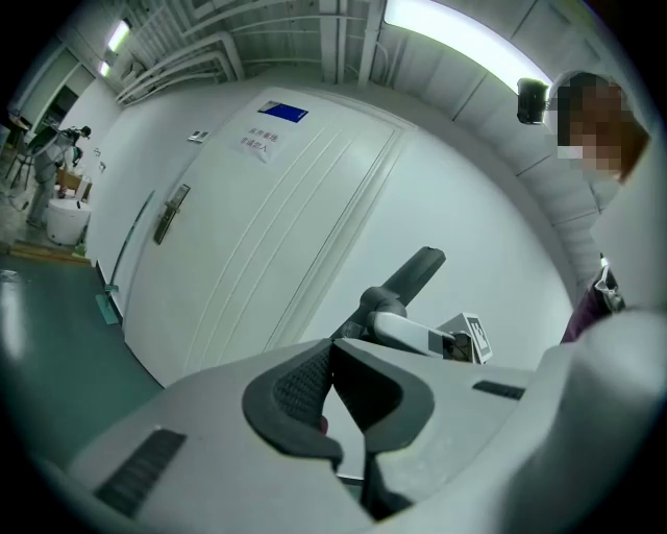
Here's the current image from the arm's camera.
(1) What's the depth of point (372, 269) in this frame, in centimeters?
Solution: Roughly 63.4 centimetres
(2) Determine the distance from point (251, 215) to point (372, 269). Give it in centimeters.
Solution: Roughly 56.4 centimetres
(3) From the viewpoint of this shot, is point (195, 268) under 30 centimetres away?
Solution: No
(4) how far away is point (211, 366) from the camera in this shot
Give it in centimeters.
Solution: Roughly 54.8 centimetres
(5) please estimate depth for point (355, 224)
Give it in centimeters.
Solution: Roughly 64.9 centimetres
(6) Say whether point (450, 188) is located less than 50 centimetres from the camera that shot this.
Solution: No
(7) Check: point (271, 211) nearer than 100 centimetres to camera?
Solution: Yes
